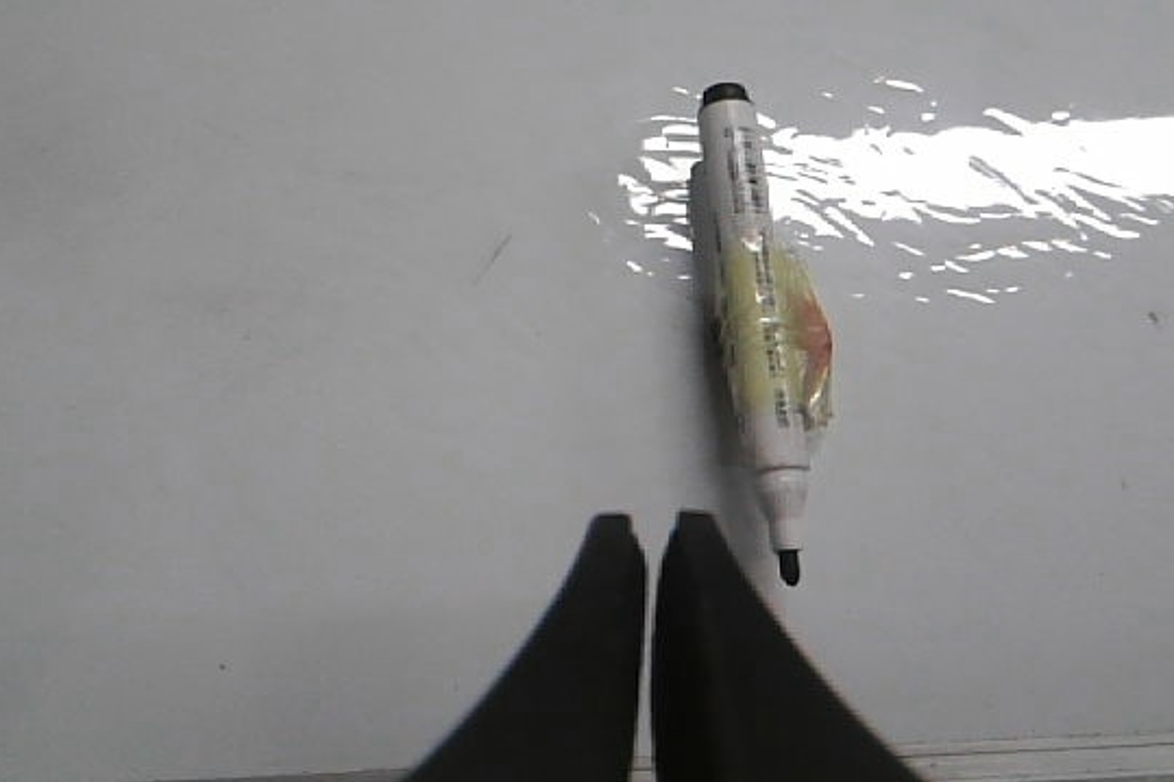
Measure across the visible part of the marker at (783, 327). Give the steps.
True size ≈ 2.7 cm
Endpoints: (720, 343), (821, 318)
Size in pixels = √((821 − 720)² + (343 − 318)²) = 104 px
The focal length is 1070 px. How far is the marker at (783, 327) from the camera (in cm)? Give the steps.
Distance = focal length × true size ÷ size in pixels = 1070 × 2.7 ÷ 104 = 27.8 cm
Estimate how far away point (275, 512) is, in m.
0.269
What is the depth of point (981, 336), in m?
0.298
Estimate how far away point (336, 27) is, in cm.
32.3
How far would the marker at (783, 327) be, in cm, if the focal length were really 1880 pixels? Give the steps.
Distance = focal length × true size ÷ size in pixels = 1880 × 2.7 ÷ 104 = 48.8 cm
